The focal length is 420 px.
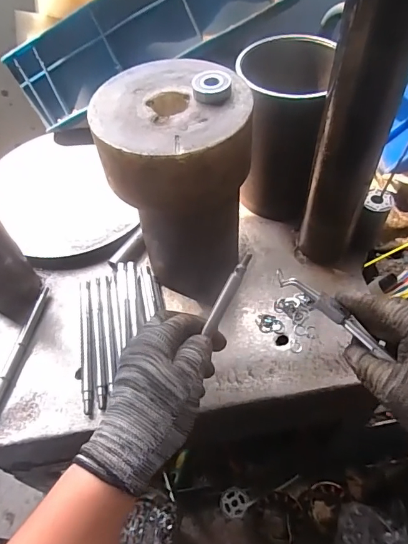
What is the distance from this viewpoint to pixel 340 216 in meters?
0.478

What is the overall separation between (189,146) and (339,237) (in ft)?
0.816

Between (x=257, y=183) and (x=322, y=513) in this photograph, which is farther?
(x=322, y=513)

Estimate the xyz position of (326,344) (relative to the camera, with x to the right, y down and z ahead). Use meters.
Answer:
(0.135, 0.080, 0.466)

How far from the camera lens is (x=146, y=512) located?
64.8cm

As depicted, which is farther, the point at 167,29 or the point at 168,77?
the point at 167,29

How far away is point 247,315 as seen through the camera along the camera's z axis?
494mm

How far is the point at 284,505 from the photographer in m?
0.732

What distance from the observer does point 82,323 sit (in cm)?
49.2

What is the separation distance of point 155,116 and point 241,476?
66.2 centimetres

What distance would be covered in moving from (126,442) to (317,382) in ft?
0.741

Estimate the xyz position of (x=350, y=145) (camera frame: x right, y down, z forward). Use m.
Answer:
(0.138, -0.120, 0.398)

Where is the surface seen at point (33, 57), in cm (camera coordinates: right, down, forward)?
(-24.3, -30.5, 60.0)

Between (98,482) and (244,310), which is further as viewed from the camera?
(244,310)

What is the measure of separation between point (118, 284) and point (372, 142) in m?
0.316

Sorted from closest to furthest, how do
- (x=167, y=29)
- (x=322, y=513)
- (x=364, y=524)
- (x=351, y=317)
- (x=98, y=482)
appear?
(x=98, y=482) < (x=351, y=317) < (x=167, y=29) < (x=364, y=524) < (x=322, y=513)

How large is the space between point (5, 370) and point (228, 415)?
473 millimetres

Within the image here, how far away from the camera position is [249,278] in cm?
52.3

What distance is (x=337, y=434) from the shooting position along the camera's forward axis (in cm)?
79.2

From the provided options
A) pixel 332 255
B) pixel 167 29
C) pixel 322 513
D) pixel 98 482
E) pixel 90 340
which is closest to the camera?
pixel 98 482

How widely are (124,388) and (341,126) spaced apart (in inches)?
11.67

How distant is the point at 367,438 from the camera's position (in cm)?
79.3

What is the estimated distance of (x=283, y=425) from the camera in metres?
0.798
